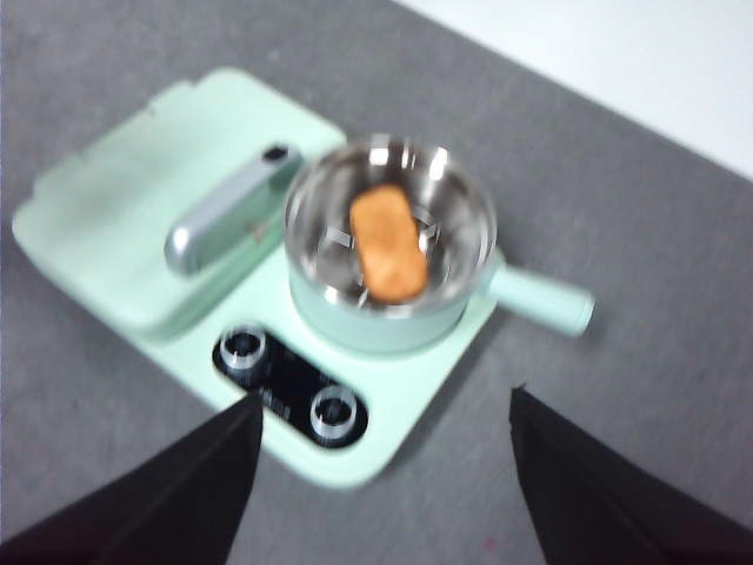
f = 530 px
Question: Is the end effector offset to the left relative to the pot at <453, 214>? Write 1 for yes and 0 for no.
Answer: 1

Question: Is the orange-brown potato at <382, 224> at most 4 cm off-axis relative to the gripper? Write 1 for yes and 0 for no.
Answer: 1

